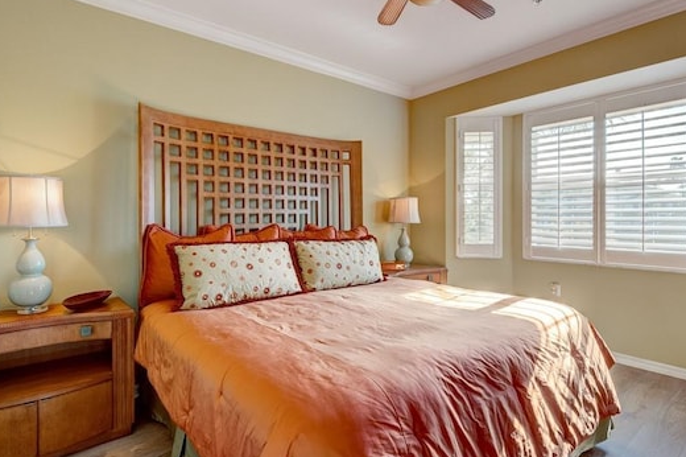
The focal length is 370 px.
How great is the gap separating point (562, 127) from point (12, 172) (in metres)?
4.21

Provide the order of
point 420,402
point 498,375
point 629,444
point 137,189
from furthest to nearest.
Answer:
point 137,189, point 629,444, point 498,375, point 420,402

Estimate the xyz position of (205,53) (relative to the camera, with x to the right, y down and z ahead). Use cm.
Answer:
(-104, -133, 292)

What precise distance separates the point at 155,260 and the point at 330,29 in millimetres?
2112

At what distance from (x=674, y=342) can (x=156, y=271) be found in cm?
387

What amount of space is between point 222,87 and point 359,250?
167 cm

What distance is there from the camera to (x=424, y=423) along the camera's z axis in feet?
3.66

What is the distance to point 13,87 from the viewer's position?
2.27 meters

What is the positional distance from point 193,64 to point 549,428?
3.15 metres

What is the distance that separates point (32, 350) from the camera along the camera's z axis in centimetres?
233

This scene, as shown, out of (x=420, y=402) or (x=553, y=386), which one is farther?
(x=553, y=386)

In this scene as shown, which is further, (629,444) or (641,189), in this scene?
(641,189)

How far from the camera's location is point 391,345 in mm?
1469

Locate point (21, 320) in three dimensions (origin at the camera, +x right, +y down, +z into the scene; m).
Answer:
(-1.60, 0.46, 1.97)

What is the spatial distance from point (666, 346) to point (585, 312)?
2.05ft

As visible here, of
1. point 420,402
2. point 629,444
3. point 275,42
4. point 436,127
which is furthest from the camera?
point 436,127

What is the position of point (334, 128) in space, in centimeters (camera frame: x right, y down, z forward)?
(-7, -98, 368)

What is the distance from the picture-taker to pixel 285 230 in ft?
10.1

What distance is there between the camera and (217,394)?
1340 mm

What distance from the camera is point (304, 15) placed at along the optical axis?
271 centimetres

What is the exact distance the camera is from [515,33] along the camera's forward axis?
9.45ft

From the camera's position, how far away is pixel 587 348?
184 cm

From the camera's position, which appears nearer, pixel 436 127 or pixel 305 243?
pixel 305 243
